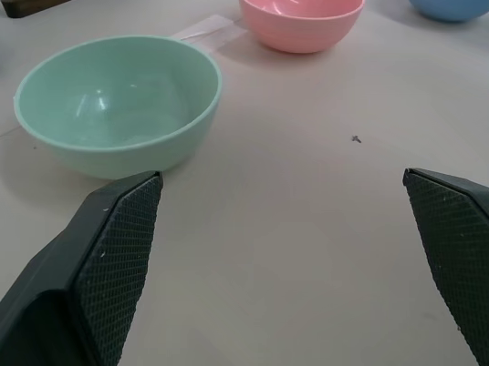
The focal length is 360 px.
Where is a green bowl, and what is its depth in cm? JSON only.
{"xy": [120, 106], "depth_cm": 29.2}
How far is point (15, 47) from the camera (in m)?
0.376
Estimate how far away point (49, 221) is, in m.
0.225
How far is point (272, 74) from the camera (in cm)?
35.3
